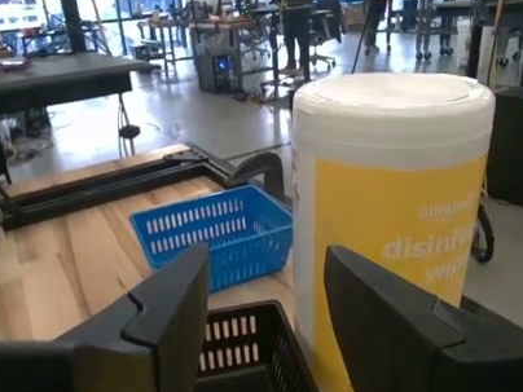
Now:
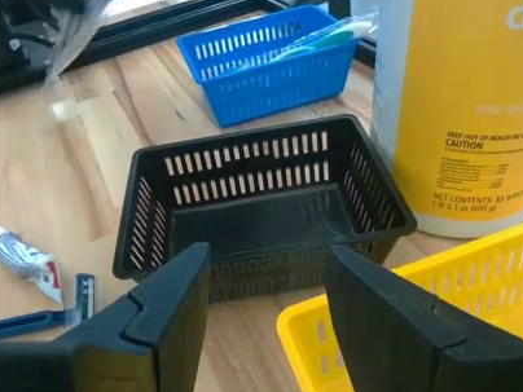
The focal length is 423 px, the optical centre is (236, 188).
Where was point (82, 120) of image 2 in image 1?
[22, 285]
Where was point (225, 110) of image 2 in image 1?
hidden
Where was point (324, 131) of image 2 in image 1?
[252, 315]
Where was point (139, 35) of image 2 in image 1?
[89, 196]
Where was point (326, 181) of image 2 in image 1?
[256, 362]
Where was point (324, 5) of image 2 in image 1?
[260, 176]
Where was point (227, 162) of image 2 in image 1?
hidden
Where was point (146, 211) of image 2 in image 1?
out of view
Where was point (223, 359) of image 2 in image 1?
out of view
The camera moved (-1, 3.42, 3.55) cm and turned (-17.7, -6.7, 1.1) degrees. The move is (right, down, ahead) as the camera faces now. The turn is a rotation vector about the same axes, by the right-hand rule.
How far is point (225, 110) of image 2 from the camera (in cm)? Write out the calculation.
Match in image 1: hidden, so can't triangulate
Estimated depth ≈ 38.4 cm
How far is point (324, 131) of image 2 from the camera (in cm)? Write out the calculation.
Match in image 1: (252, 315)
Lens distortion: small
With the camera's turn undone = (252, 315) rotated by (17.7, 6.7, -1.1) degrees = (302, 180)
Disparity in y = 180 - 131 = 49 px
Pixels from centre = 180 - 188 = -8 px
Depth = (focal length * move down - pixels from centre * move ahead) / disparity = (423 * 3.42 - (-8) * 3.55) / 49 = (1446.66 - (-28.4)) / 49 = 1475.06 / 49 = 30.1 cm
